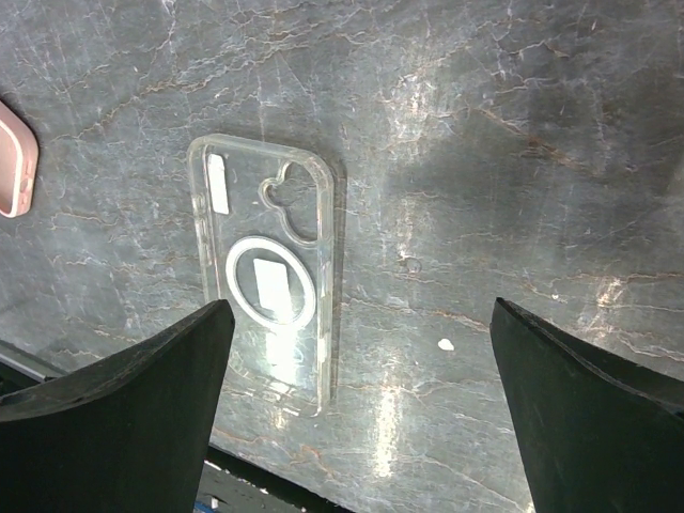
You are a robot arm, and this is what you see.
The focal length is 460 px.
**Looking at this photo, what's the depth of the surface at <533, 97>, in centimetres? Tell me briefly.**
From the lens, the surface at <533, 97> is about 15.3 centimetres away.

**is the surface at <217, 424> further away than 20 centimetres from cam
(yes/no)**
yes

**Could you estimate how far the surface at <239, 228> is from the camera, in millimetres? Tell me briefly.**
Relative to the camera, the surface at <239, 228> sits at a depth of 241 millimetres.

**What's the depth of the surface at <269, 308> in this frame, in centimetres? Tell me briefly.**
The surface at <269, 308> has a depth from the camera of 25.5 centimetres.

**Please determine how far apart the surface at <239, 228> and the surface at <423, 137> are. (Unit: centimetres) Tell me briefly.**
The distance separating the surface at <239, 228> and the surface at <423, 137> is roughly 11.1 centimetres.

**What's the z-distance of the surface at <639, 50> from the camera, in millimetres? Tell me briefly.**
In this image, the depth of the surface at <639, 50> is roughly 134 millimetres.

